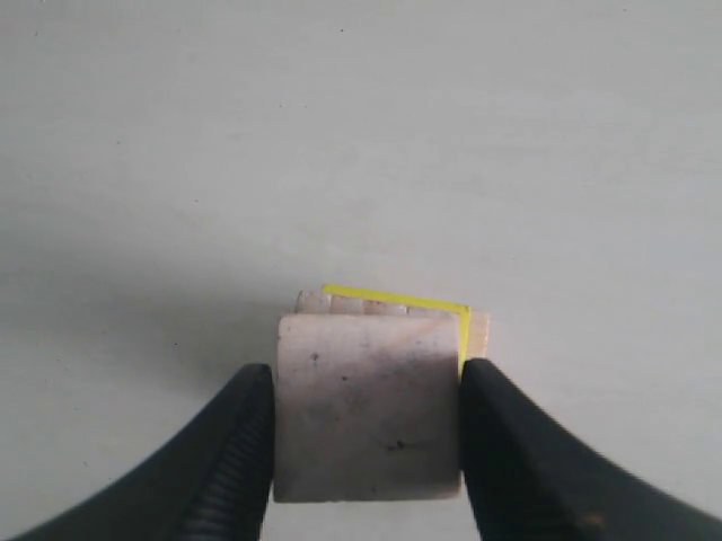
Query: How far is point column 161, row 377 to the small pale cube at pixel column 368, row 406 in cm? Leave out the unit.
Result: 29.6
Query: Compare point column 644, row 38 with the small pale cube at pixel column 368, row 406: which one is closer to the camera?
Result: small pale cube at pixel column 368, row 406
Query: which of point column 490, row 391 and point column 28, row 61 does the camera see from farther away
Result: point column 28, row 61
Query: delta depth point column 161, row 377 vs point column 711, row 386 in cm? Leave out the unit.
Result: 4.9
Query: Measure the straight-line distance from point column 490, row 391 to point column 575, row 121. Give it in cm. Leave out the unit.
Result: 31.5
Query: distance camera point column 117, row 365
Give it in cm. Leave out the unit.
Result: 38.1
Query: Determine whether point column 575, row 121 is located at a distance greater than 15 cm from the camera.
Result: Yes.
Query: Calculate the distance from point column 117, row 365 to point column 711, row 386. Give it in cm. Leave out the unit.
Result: 37.2
